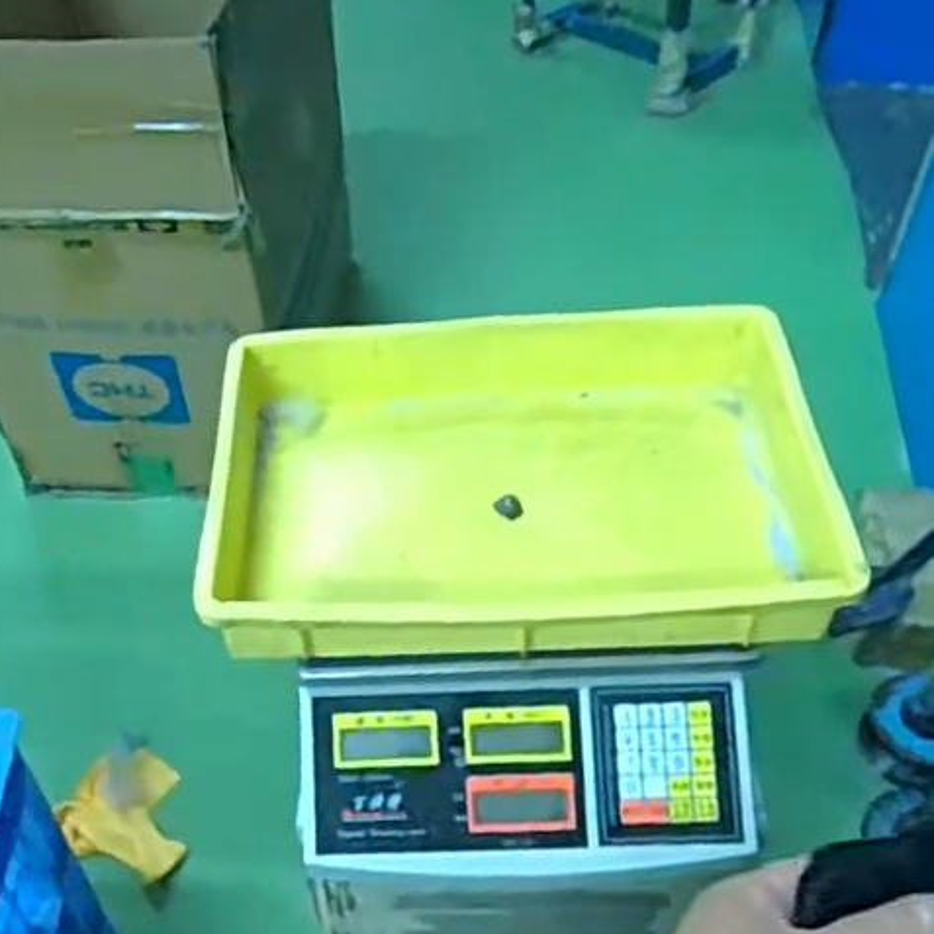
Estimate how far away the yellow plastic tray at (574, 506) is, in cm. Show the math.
Edge pixels: (194, 572), (862, 543)
Physical size: about 41.4 cm
Size in pixels = sqrt((862 - 194)^2 + (572 - 543)^2) = 669 px
Focal length: about 1120 px
Distance = focal length * physical size / size in pixels = 1120 * 41.4 / 669 = 69.3 cm
